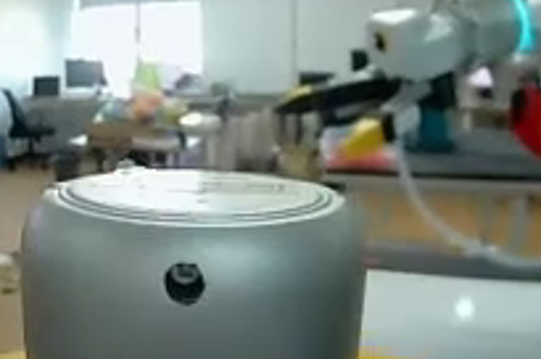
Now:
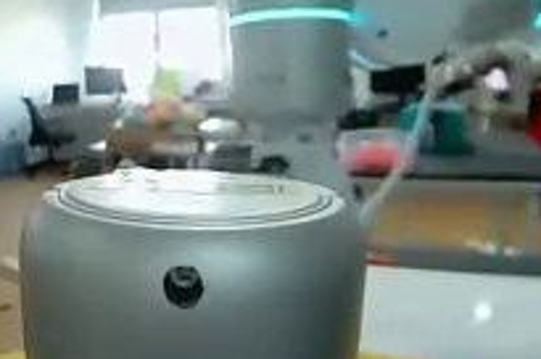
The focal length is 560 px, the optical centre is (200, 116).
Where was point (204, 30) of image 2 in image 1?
[185, 23]
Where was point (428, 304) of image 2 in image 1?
[413, 302]
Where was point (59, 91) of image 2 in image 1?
[39, 83]
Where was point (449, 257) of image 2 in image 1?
[436, 256]
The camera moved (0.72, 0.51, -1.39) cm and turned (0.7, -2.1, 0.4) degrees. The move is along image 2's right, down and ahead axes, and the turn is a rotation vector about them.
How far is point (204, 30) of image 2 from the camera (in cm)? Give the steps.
Same point in image 1: (185, 23)
Lens distortion: small
Corrected for the turn = (185, 23) rotated by (-0.7, 2.1, -0.4) degrees = (205, 30)
Disparity in x = 205 - 204 = 1 px, too small to triangulate
Depth by eye ≈ 535.2 cm
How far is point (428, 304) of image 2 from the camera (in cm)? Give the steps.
Same point in image 1: (413, 302)
Lens distortion: too large to triangulate
Depth by eye ≈ 61.2 cm
